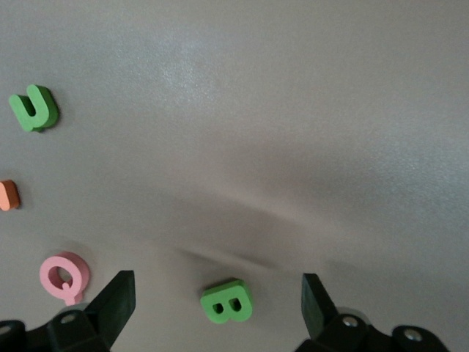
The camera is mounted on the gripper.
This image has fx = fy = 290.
For the next grasp on the orange letter @ (x=7, y=194), shift left or shift right? left
Forward gap along the approach axis between gripper tips and the orange letter @ (x=7, y=194)? approximately 29 mm
